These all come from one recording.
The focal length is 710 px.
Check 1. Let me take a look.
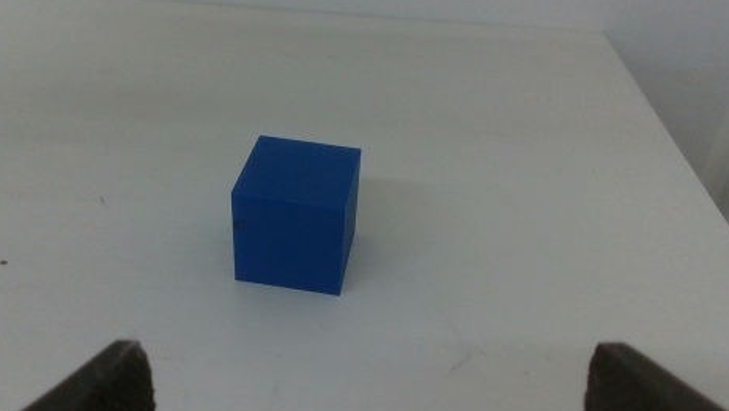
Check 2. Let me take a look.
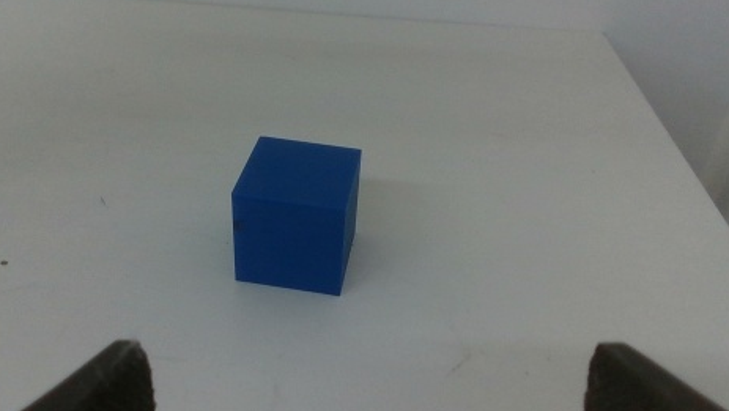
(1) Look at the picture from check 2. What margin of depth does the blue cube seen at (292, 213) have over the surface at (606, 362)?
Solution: 189 mm
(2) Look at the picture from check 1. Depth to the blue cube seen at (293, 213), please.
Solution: 299 mm
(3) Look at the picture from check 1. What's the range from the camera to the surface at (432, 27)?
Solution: 613 mm
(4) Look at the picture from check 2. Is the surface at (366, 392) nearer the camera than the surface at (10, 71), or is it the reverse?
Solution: The surface at (366, 392)
